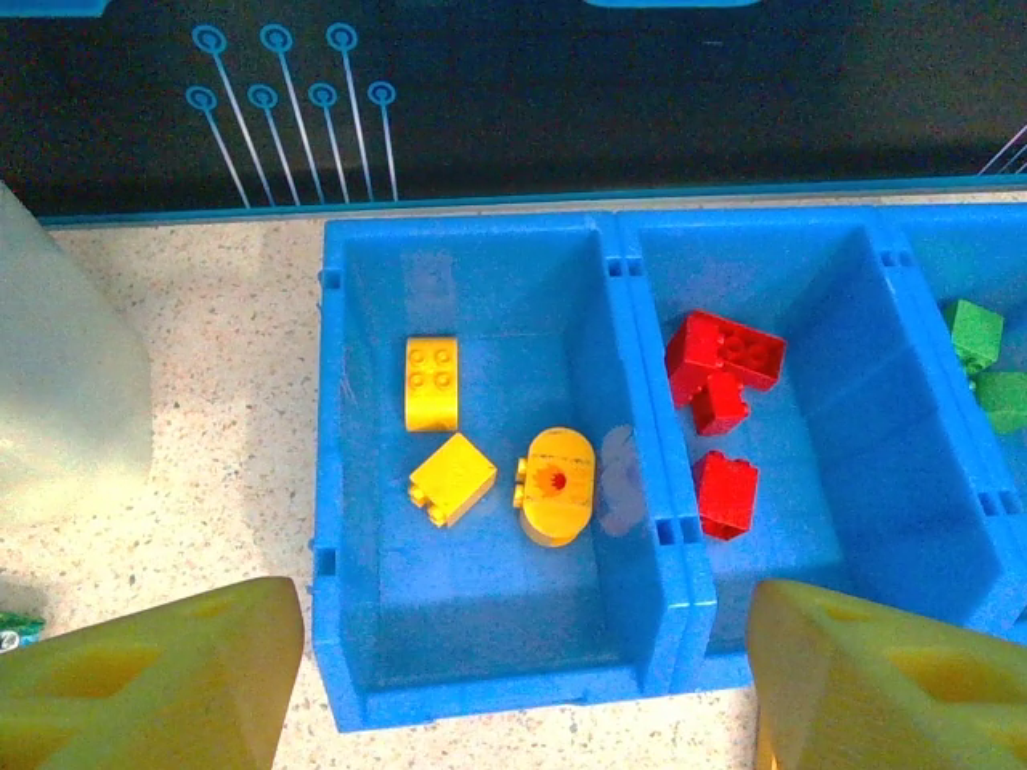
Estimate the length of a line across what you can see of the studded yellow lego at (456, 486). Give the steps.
Real size ~ 3.6 cm
Edges: (429, 457), (473, 504)
Size in pixels = sqrt((473 - 429)**2 + (504 - 457)**2) = 64 px
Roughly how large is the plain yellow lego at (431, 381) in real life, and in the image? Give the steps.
Real size ~ 5.9 cm
Edges: (431, 337), (431, 430)
Size in pixels = 430 - 337 = 93 px
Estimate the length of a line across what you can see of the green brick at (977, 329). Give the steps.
Real size ~ 4.6 cm
Edges: (968, 301), (989, 365)
Size in pixels = sqrt((989 - 968)**2 + (365 - 301)**2) = 67 px
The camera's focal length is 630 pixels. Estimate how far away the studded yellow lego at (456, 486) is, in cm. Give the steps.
Depth = focal length * real size / size in pixels = 630 * 3.6 / 64 = 35.4 cm
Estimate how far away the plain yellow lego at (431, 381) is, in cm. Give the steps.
Depth = focal length * real size / size in pixels = 630 * 5.9 / 93 = 40.0 cm
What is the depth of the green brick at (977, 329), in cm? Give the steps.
Depth = focal length * real size / size in pixels = 630 * 4.6 / 67 = 43.3 cm
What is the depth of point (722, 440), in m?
0.40
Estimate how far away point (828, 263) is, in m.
0.38
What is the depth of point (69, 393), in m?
0.29
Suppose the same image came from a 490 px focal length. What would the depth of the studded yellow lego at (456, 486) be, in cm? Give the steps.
Depth = focal length * real size / size in pixels = 490 * 3.6 / 64 = 27.6 cm
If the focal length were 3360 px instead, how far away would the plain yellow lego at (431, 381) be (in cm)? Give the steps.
Depth = focal length * real size / size in pixels = 3360 * 5.9 / 93 = 213.2 cm
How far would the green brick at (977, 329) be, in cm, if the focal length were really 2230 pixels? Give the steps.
Depth = focal length * real size / size in pixels = 2230 * 4.6 / 67 = 153.1 cm
